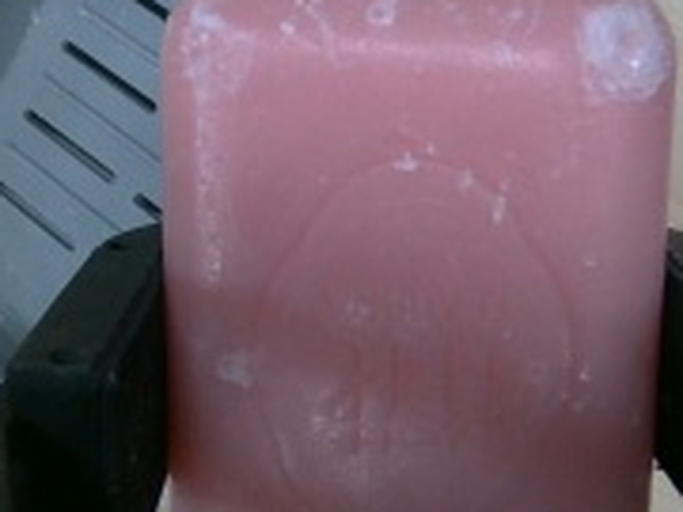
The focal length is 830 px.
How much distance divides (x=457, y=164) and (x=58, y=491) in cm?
4.5

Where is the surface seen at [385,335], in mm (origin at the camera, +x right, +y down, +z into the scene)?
(4, 7, 75)

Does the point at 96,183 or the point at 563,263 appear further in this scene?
the point at 96,183

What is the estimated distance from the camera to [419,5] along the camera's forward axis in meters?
0.073

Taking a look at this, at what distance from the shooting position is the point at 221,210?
0.246ft

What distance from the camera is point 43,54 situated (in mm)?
169

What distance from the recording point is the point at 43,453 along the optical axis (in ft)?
0.229

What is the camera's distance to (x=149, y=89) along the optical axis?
6.36 inches

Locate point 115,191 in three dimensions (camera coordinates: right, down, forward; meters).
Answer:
(-0.045, -0.013, 0.165)

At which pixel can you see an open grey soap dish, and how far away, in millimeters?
(104, 62), 165 millimeters

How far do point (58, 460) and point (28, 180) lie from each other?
0.114 metres

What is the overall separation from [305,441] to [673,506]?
0.159 m

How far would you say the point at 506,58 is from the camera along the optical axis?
0.071 metres

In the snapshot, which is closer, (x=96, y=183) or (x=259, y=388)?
(x=259, y=388)

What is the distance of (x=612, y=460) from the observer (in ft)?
0.254

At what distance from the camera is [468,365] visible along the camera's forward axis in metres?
0.075

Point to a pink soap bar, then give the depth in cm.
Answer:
(423,328), 7.5 cm
